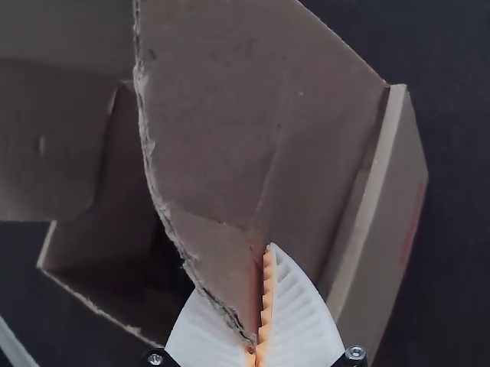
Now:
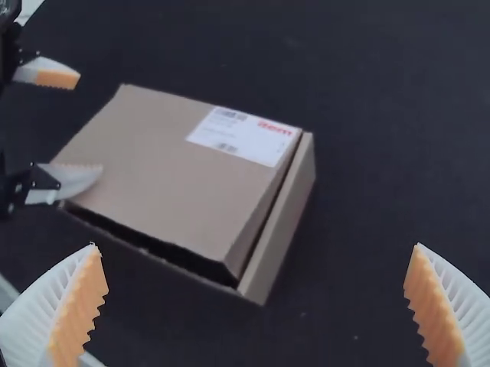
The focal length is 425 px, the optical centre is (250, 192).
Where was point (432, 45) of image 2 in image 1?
out of view
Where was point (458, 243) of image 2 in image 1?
out of view
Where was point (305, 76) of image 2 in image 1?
[383, 36]
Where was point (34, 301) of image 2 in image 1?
on the gripper
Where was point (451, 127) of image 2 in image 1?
out of view
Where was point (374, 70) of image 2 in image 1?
[468, 12]
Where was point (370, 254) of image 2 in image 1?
out of view
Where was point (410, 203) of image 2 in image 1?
out of view
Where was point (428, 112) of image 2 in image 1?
out of view
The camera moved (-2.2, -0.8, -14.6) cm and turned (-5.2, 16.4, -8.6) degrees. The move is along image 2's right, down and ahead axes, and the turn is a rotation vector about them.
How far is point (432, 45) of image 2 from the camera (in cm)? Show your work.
Same point in image 1: out of view, so can't triangulate
Depth by eye ≈ 42.1 cm
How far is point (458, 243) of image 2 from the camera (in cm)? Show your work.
Same point in image 1: out of view, so can't triangulate
Depth by eye ≈ 34.0 cm
